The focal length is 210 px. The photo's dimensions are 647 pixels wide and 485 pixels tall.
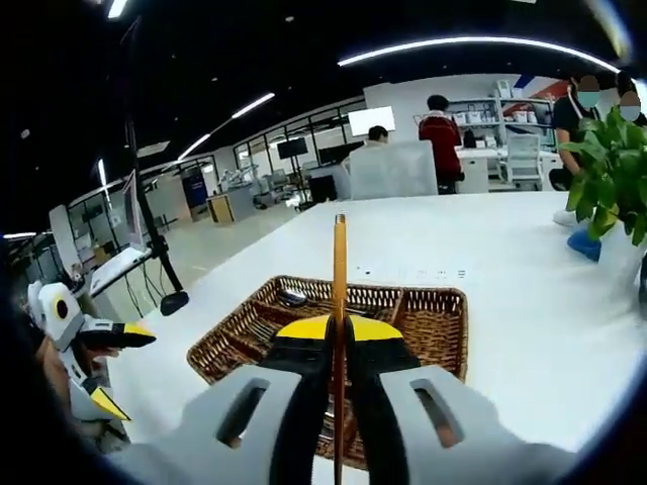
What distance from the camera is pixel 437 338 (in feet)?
0.795

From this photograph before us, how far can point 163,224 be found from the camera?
4780mm

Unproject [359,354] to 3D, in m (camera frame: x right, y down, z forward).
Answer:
(0.010, 0.053, 0.077)

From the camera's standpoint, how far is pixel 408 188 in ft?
3.213

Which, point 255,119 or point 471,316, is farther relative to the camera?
point 255,119

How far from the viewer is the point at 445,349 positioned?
222 mm

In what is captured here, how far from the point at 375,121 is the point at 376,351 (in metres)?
2.947

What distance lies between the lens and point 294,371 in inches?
2.49

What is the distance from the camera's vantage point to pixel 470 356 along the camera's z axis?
20.4 centimetres

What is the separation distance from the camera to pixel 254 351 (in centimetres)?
25.0

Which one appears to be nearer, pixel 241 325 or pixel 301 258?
pixel 241 325

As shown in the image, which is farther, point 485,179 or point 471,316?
point 485,179

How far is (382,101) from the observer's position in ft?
13.902

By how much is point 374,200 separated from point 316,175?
128.04 inches

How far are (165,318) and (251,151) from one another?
5900mm

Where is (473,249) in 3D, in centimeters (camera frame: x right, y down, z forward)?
(33.6, 5.4, 44.1)

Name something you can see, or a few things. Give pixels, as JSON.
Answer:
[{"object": "leafy green plant", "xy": [607, 172]}]

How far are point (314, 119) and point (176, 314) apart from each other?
545.1cm
